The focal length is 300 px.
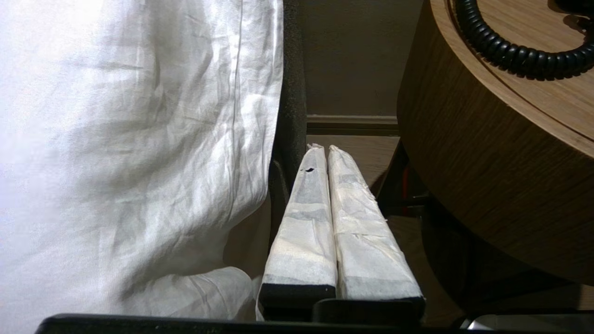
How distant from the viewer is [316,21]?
2.043 ft

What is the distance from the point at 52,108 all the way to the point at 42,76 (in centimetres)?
1.8

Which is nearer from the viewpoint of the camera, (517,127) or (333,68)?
(517,127)

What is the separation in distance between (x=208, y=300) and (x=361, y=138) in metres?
0.86

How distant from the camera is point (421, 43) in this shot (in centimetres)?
29.5

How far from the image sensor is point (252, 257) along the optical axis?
0.38m

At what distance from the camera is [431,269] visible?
2.390ft

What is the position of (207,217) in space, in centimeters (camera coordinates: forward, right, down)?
(19.6, -6.0, 3.0)

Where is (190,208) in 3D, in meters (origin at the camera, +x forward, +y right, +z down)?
(0.190, -0.069, 0.023)

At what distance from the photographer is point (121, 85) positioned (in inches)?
6.56

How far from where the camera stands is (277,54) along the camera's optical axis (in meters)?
0.25

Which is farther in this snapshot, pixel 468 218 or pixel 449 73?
pixel 468 218

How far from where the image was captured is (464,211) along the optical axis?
1.036 feet

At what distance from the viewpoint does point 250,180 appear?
0.792 ft

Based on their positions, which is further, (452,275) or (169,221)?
(452,275)

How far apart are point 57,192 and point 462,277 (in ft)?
2.51

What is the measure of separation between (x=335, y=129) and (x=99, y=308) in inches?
35.23
